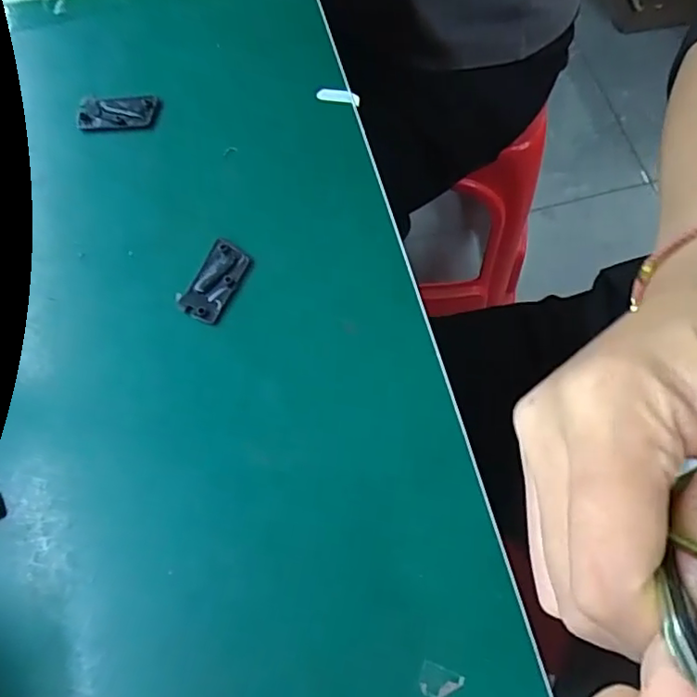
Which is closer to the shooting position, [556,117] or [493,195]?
[493,195]

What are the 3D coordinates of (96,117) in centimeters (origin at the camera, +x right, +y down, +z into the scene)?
(-11.1, -10.2, 26.1)

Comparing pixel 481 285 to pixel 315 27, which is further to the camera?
pixel 481 285

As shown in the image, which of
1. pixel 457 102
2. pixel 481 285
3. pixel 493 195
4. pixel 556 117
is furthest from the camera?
pixel 556 117

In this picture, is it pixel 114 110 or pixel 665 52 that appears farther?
pixel 665 52

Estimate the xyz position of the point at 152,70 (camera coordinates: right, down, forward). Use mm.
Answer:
(-90, -128, 272)

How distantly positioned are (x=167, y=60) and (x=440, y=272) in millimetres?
938

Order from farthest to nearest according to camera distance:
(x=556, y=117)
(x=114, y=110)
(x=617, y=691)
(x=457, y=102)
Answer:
(x=556, y=117), (x=457, y=102), (x=114, y=110), (x=617, y=691)

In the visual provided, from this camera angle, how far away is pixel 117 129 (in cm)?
26.1

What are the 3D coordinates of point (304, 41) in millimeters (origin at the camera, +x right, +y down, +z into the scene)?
(-21, -146, 279)

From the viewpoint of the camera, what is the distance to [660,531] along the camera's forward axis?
12.3 cm

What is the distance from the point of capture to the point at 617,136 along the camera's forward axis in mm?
1140

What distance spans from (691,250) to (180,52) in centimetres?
23.6

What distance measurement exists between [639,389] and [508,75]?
0.45 meters

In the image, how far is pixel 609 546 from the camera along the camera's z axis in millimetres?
123

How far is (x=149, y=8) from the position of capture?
28.8 centimetres

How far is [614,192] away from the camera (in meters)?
1.12

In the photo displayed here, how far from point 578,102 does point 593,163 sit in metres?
0.13

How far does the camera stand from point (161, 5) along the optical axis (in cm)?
28.9

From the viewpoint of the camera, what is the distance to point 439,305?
91.1 centimetres

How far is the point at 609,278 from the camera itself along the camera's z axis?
0.47m

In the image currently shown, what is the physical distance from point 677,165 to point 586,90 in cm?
109.9

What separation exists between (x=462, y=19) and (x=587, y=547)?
1.477ft
